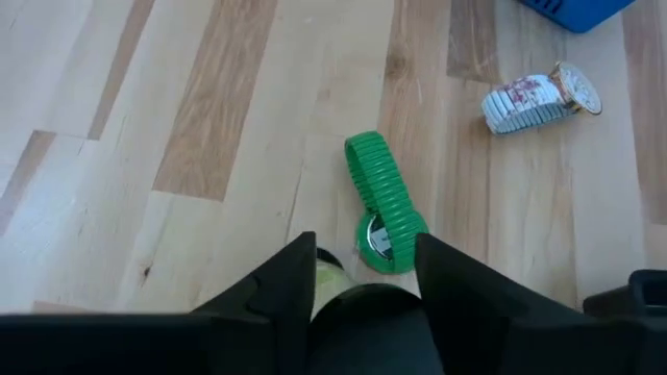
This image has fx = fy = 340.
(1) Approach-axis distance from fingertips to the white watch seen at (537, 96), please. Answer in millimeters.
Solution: 106 millimeters
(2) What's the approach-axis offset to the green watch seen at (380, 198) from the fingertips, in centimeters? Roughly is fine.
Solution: 7 centimeters
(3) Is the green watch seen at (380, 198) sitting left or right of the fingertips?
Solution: right
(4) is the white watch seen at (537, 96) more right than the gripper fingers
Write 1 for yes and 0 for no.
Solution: 1
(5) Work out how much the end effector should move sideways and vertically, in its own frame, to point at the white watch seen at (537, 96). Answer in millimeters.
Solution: 107 millimeters to the right, 38 millimeters up
